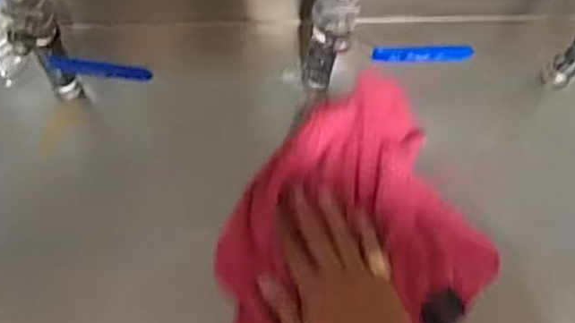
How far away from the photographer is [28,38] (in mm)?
512

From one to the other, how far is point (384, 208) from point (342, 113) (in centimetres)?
10.0

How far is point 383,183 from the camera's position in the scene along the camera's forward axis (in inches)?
24.84

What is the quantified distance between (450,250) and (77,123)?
0.379 m

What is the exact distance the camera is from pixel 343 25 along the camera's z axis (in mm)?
554

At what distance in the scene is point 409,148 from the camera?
0.644m

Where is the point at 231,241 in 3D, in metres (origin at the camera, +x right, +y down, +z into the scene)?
(-0.050, 0.071, 0.602)

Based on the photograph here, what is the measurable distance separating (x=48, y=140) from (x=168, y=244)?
0.160 metres

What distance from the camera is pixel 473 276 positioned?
2.040 feet

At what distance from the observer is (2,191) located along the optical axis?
63.6 centimetres

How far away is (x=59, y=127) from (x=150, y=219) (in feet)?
0.430

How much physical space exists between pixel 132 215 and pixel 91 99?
12.5cm

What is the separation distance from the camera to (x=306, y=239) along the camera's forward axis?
610 mm

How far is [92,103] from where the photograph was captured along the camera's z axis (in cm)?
67.9

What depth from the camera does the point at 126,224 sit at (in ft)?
2.197

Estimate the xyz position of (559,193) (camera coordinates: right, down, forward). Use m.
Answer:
(0.269, 0.032, 0.705)

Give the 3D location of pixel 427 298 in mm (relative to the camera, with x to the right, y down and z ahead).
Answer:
(122, 120, 609)
